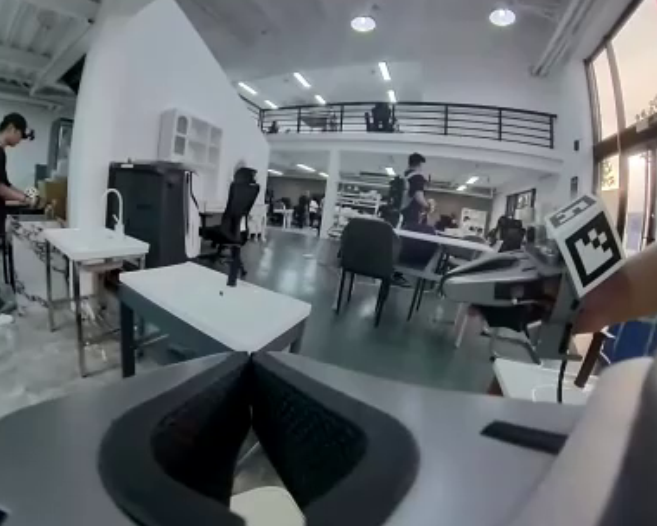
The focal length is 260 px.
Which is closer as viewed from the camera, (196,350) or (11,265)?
(196,350)

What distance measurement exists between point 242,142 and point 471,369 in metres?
4.44

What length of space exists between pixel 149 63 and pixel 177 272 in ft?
9.59

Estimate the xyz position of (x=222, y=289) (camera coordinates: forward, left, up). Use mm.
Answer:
(989, 419, -117)

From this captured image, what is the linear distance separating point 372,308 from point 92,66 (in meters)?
3.17

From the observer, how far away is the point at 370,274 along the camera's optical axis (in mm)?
1973

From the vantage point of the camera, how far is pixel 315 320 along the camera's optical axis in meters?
2.03

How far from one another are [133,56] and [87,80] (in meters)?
1.17

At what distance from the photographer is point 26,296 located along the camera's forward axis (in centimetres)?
117.0

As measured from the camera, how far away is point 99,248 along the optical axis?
40.77 inches

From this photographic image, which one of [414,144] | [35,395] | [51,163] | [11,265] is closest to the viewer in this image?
[35,395]

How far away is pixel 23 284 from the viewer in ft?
3.70

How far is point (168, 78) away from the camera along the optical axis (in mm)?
2360

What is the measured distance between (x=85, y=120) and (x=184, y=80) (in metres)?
2.01

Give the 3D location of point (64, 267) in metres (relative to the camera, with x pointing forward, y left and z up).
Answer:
(1.452, 2.122, -0.118)

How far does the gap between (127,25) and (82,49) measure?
98.4cm

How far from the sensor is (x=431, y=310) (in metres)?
2.65

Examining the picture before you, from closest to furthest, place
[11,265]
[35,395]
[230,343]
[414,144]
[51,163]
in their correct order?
1. [230,343]
2. [35,395]
3. [11,265]
4. [51,163]
5. [414,144]

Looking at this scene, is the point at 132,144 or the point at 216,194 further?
the point at 216,194

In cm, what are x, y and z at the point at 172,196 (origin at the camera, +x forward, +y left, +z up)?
(165.6, 115.0, 48.7)

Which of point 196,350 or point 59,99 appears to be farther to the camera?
point 59,99

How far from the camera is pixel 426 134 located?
5612 millimetres

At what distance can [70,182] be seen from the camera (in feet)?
4.29
